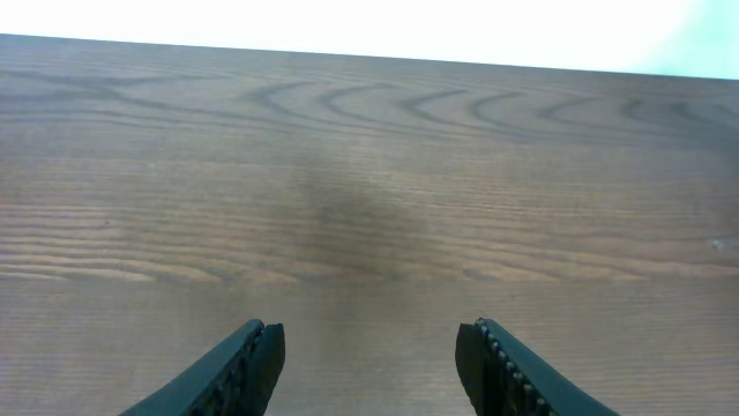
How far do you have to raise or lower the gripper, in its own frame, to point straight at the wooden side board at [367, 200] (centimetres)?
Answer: You'd move 10.6 centimetres down.
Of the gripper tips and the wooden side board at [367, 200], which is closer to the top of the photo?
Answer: The wooden side board at [367, 200] is nearer the top of the photo than the gripper tips.
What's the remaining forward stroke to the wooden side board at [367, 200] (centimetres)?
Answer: 31.4 centimetres from the fingertips.
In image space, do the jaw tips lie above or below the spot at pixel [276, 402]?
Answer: The jaw tips appear above the spot at pixel [276, 402] in the frame.
